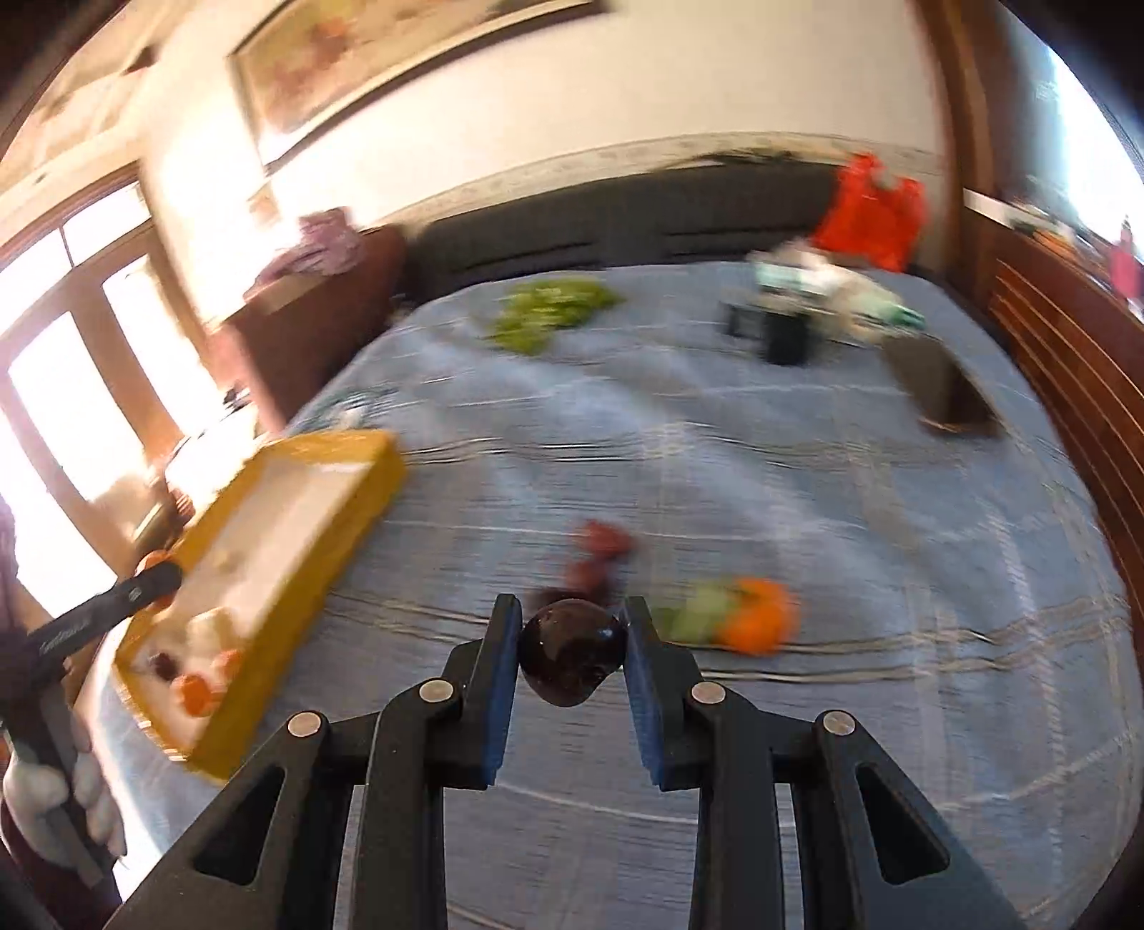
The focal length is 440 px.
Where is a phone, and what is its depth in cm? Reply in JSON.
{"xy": [915, 353], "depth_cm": 29.3}
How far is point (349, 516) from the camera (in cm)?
29.8
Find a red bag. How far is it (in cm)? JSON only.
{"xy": [871, 221], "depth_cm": 70.1}
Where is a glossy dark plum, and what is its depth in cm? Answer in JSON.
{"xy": [573, 644], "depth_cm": 10.7}
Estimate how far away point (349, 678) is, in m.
0.227
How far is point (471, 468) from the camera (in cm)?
34.4
